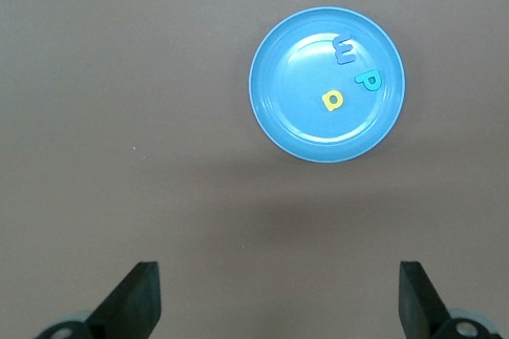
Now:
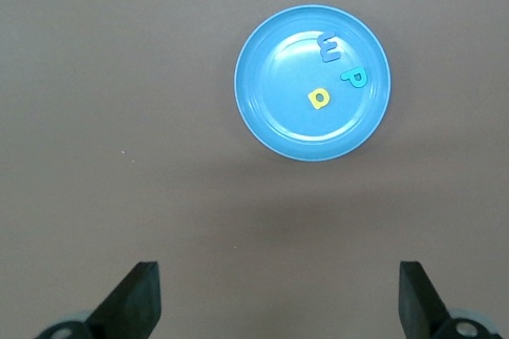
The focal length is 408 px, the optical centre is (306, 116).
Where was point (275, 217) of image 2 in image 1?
[284, 218]
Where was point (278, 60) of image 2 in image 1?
[293, 61]
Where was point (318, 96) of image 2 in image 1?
[332, 97]
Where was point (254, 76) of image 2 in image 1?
[269, 76]
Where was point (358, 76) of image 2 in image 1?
[372, 79]
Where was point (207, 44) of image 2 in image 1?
[222, 43]
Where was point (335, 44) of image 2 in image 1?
[350, 47]
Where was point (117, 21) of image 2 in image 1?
[132, 17]
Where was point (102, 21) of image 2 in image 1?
[118, 16]
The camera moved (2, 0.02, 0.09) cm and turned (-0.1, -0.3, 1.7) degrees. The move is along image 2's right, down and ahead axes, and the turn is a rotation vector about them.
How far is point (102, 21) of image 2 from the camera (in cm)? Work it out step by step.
Same point in image 1: (118, 16)
Lens distortion: small
Without the rotation = (118, 16) rotated by (0.1, 0.3, -1.7) degrees = (118, 21)
Shift in x = 118 - 102 = 16 px
Pixels from centre = 118 - 306 = -188 px
Depth = (focal length * move right - pixels from centre * move ahead) / shift = (408 * 2 - (-188) * 0.09) / 16 = (816 - (-16.92)) / 16 = 832.92 / 16 = 52.1 cm
